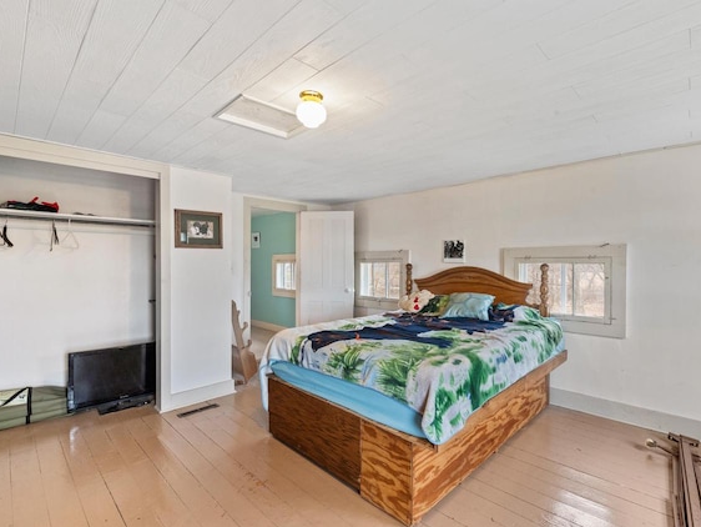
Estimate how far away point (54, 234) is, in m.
3.336
